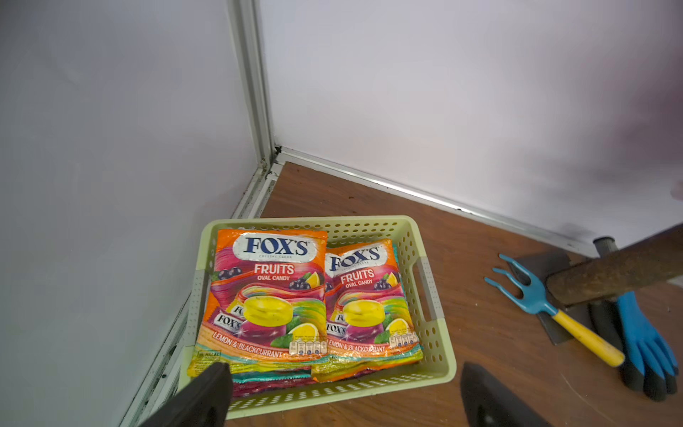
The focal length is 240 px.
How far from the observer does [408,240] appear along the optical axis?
0.36 m

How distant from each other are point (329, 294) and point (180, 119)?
0.26 m

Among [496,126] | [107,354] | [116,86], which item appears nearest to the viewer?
[116,86]

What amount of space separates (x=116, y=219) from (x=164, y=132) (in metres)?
0.10

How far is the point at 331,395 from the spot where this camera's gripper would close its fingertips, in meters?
0.20

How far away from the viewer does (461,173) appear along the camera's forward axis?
1.515 feet

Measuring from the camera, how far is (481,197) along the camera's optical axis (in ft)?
1.62

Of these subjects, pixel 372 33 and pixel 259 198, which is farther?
pixel 259 198

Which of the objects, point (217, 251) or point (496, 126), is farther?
point (496, 126)

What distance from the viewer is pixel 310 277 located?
29.4 centimetres

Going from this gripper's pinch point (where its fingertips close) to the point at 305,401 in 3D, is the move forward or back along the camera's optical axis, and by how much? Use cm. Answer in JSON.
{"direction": "forward", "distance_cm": 15.2}

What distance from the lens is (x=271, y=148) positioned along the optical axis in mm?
490

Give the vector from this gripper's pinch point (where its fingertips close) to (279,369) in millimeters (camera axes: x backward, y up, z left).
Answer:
(-160, -92, 67)

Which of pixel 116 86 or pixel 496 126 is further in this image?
pixel 496 126

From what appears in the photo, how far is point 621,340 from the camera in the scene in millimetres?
402

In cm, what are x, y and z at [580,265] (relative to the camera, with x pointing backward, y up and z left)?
(-39.8, -5.9, -40.0)

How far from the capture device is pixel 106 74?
0.611 ft

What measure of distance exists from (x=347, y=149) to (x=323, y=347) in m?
0.35

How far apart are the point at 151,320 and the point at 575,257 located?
74.8 cm

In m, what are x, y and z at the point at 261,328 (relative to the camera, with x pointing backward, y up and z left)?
(-0.257, -0.102, 0.086)

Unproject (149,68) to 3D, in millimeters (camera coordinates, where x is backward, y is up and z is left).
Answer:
(-219, 136, 177)

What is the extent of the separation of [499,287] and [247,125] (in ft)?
1.69

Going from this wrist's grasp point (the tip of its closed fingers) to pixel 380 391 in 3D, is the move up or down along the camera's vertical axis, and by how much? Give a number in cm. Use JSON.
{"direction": "down", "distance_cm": 11.5}

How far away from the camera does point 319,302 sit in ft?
0.92

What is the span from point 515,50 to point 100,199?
1.544 feet

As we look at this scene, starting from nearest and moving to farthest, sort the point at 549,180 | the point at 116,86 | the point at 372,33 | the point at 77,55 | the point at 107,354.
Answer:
the point at 77,55 → the point at 116,86 → the point at 107,354 → the point at 372,33 → the point at 549,180
